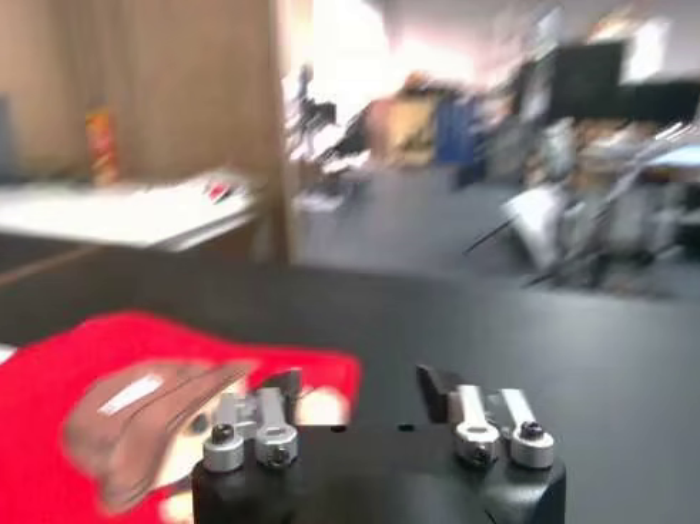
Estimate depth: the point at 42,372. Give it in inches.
12.6
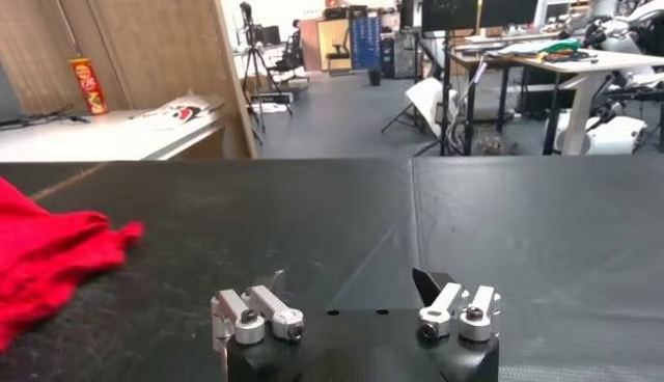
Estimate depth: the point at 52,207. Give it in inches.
22.8
